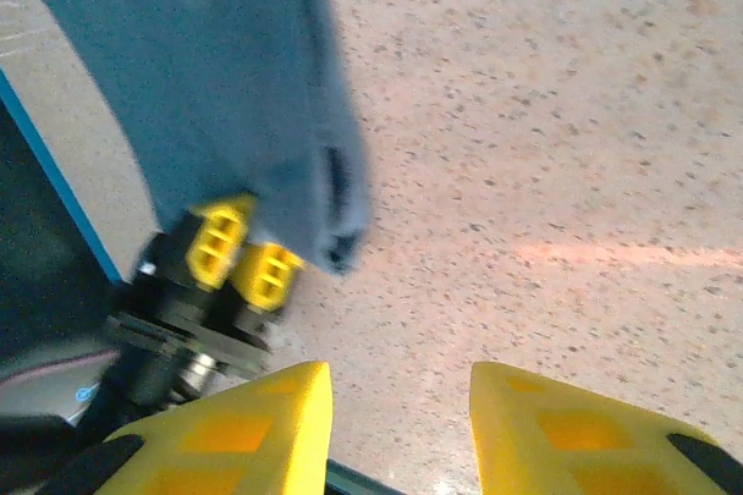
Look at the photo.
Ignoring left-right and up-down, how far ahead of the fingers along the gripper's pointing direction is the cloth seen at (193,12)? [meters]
0.210
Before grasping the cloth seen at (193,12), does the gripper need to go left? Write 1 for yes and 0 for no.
1
